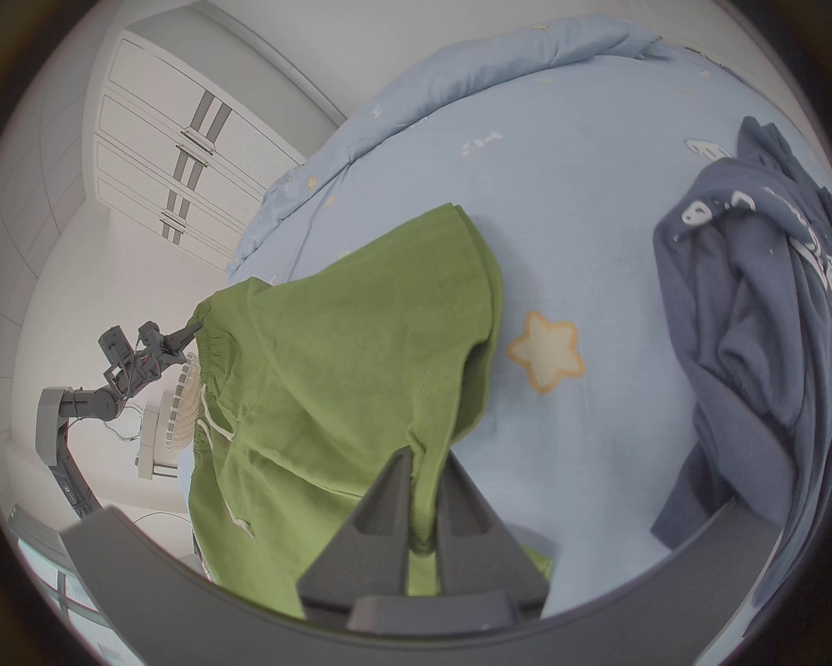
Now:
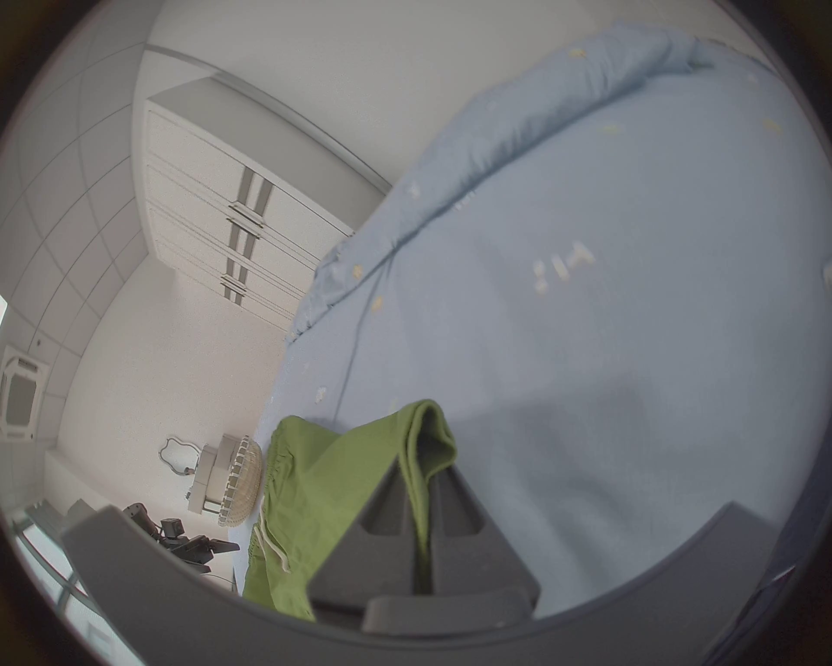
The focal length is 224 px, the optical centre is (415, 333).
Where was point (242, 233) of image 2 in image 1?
[189, 161]
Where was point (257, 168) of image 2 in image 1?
[218, 93]
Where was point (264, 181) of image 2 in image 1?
[223, 106]
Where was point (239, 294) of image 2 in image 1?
[178, 231]
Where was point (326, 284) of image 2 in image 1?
[277, 201]
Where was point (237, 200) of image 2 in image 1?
[190, 126]
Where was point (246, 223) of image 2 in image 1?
[195, 151]
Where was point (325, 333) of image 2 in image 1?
[274, 243]
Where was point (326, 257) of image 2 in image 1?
[276, 183]
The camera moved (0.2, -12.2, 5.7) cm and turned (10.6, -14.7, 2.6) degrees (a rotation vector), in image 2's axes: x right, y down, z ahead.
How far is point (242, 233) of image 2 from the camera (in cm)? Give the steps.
In image 1: (189, 161)
Lens distortion: too large to triangulate
Estimated depth: about 109.2 cm
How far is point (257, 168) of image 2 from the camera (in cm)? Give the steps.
In image 1: (218, 93)
Lens distortion: too large to triangulate
Estimated depth: about 76.1 cm
